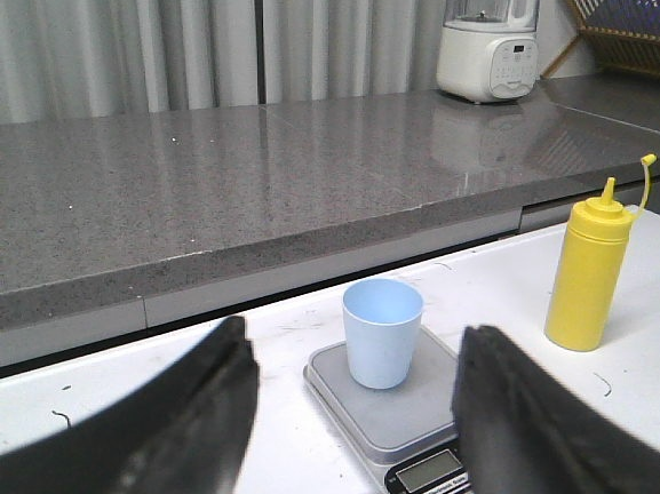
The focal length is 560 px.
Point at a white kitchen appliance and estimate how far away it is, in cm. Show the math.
Position in the image: (488, 55)
Edges: (442, 39), (535, 43)
Span in the image = sqrt((535 - 442)^2 + (43 - 39)^2) = 93 px
Physical span ≈ 21.8 cm
Depth = focal length * physical span / span in the image = 560 * 21.8 / 93 = 131.3 cm
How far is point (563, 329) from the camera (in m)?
0.652
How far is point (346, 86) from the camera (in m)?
1.387
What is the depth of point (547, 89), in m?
1.570
